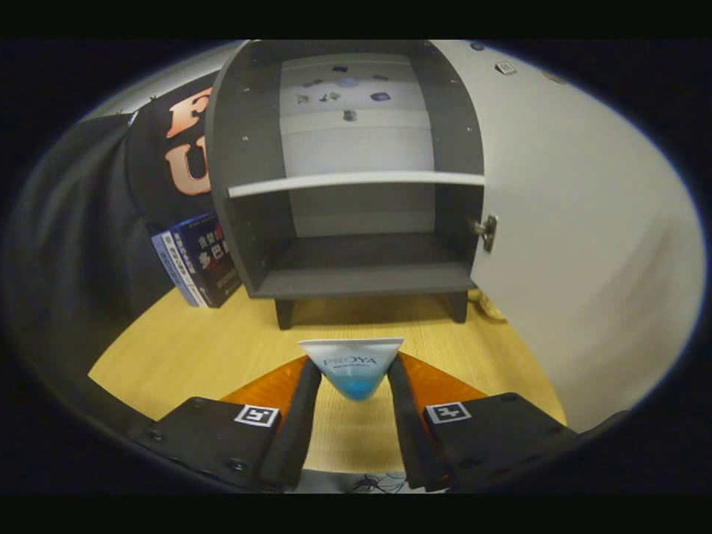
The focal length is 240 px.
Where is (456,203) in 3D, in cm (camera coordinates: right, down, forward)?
(19.7, -14.4, 43.5)

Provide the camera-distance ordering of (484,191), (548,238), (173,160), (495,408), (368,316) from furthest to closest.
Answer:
(173,160)
(368,316)
(484,191)
(548,238)
(495,408)

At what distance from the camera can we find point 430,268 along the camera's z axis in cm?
43.6

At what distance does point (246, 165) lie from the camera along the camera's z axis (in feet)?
1.172

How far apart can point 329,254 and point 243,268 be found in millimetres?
200

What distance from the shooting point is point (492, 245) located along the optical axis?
0.988 ft

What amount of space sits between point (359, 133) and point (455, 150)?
26.4 centimetres

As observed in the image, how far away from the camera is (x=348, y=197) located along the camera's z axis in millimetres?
578

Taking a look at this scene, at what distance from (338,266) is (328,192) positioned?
0.240 metres

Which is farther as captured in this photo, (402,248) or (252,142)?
(402,248)

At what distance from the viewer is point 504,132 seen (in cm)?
21.4

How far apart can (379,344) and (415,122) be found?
2.040 feet

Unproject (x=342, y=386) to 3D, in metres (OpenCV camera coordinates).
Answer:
(-0.008, 0.077, 0.121)

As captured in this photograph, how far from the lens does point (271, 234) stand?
46.2 centimetres

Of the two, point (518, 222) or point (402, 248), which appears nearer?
point (518, 222)

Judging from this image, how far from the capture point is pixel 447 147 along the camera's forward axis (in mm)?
422

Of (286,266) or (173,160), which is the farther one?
(173,160)

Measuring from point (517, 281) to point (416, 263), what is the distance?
0.733 feet

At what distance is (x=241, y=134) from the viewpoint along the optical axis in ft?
1.070

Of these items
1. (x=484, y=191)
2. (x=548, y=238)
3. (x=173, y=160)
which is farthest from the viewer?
(x=173, y=160)

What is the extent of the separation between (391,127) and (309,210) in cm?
32.8

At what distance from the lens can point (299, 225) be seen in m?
0.616

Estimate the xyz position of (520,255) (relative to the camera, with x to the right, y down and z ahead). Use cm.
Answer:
(19.4, -1.8, 24.1)
